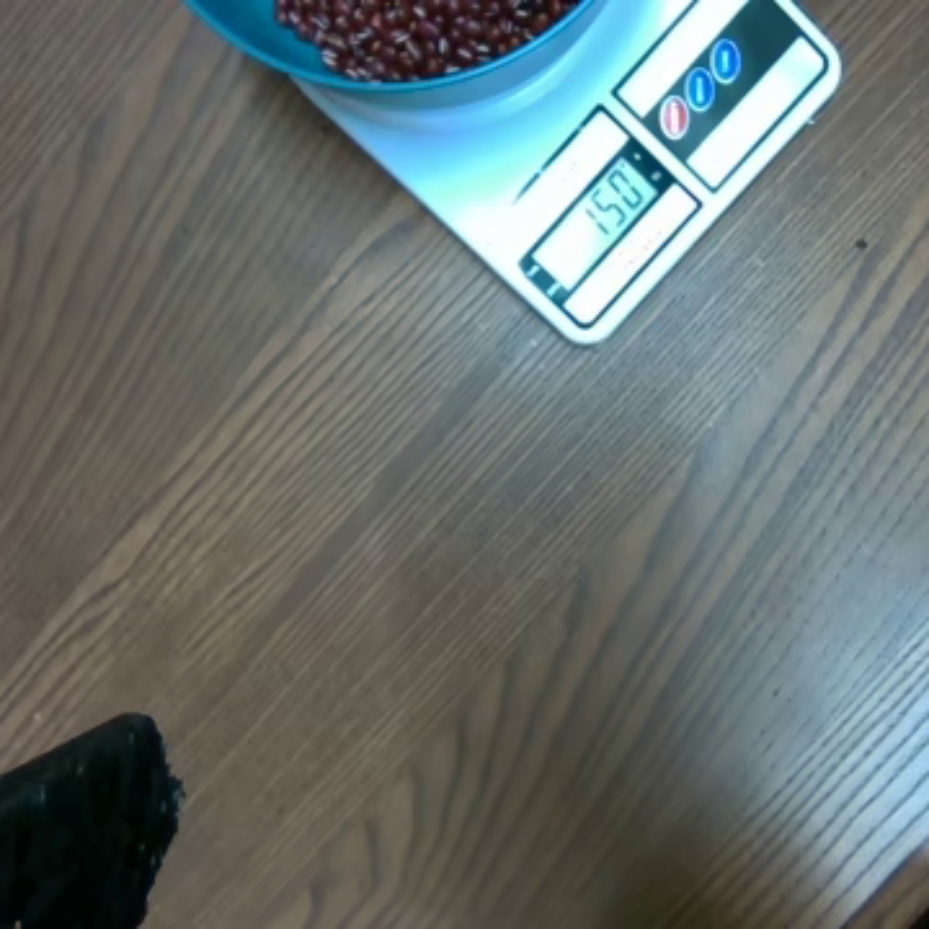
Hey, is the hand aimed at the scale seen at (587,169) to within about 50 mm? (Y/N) Y
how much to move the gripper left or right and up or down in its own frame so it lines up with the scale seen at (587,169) right by 2 mm / up by 33 mm
